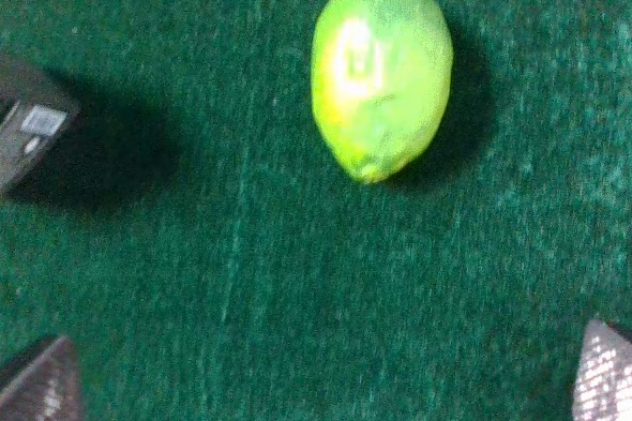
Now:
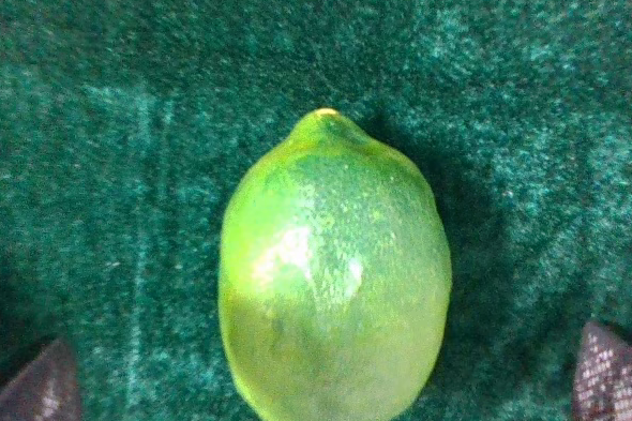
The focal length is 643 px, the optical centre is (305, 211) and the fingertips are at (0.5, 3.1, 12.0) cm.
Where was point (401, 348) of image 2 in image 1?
[422, 75]
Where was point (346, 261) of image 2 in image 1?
[391, 20]
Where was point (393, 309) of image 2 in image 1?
[418, 48]
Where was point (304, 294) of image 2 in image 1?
[368, 40]
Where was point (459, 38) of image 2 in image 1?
out of view
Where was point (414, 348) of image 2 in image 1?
[430, 80]
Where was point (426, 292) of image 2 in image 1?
[437, 46]
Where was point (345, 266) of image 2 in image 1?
[391, 22]
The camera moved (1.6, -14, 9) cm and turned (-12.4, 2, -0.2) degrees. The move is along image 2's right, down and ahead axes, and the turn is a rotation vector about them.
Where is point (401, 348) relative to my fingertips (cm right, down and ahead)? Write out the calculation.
Same point in image 1: (422, 75)
Lens distortion: small
Corrected for the turn = (422, 75) rotated by (12.4, -2, 0.2) degrees = (407, -78)
Disparity in y = -78 - 348 = -426 px
Pixels from centre = -78 - 211 = -289 px
Depth = (focal length × move down - pixels from centre × move ahead) / disparity = (643 × (-14) - (-289) × 9) / (-426) = (-9002 - (-2601)) / (-426) = -6401 / (-426) = 15.0 cm
Right of the camera = (x - centre x) × depth / focal length = (401 - 305) × 15.0 / 643 = 2.2 cm
Down from the camera = (y - centre y) × depth / focal length = (348 - 211) × 15.0 / 643 = 3.2 cm
Offset = (right, down, depth) - fingertips = (2.2, 3.2, 15.0) - (0.5, 3.1, 12.0) = (1.7, 0.1, 3.0) cm
Would closing now pinch that exact spot? no
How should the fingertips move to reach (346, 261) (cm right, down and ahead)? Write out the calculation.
Same point in image 1: (391, 20)
Lens distortion: small
Corrected for the turn = (391, 20) rotated by (12.4, -2, 0.2) degrees = (376, -143)
Disparity in y = -143 - 261 = -404 px
Pixels from centre = -143 - 211 = -354 px
Depth = (focal length × move down - pixels from centre × move ahead) / disparity = (643 × (-14) - (-354) × 9) / (-404) = (-9002 - (-3186)) / (-404) = -5816 / (-404) = 14.4 cm
Right of the camera = (x - centre x) × depth / focal length = (346 - 305) × 14.4 / 643 = 0.9 cm
Down from the camera = (y - centre y) × depth / focal length = (261 - 211) × 14.4 / 643 = 1.1 cm
Offset = (right, down, depth) - fingertips = (0.9, 1.1, 14.4) - (0.5, 3.1, 12.0) = (0.4, -2.0, 2.4) cm
Would closing now pinch that exact spot? no
